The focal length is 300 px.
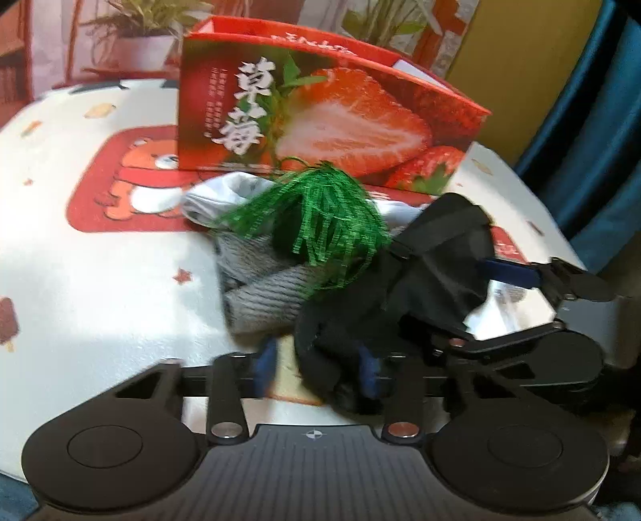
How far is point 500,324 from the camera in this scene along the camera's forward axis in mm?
231

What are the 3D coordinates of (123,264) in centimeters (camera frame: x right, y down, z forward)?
(-13.0, -0.4, 17.4)

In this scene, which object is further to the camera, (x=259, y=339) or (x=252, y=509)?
(x=259, y=339)

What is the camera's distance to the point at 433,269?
0.193m

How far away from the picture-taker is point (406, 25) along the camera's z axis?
0.492 m

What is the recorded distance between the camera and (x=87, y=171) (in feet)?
0.712

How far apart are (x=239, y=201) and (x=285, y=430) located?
15.3 centimetres

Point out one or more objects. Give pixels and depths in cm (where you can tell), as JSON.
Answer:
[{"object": "strawberry box", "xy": [320, 112], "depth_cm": 23.1}, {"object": "white cloth", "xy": [216, 196], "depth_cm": 18.4}, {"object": "green tassel ball", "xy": [320, 216]}, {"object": "white tablecloth", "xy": [100, 280], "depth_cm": 16.1}]

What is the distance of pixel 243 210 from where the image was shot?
0.583 ft

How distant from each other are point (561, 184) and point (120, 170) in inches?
29.72

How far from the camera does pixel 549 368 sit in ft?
0.330

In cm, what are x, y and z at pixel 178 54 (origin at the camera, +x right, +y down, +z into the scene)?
(-29.5, -46.7, 47.3)

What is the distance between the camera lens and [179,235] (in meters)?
0.203

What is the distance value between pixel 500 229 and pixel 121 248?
424 mm

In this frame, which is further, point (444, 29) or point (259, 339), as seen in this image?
point (444, 29)

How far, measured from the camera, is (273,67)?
0.191 metres

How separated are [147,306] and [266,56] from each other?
0.196m
